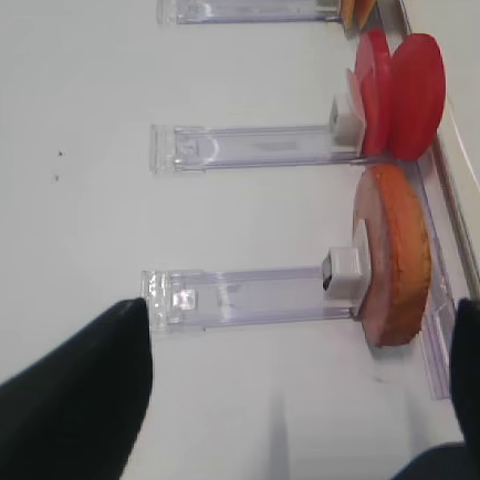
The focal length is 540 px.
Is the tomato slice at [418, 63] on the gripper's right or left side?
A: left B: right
B
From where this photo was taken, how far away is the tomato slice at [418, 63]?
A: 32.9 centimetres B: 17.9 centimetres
A
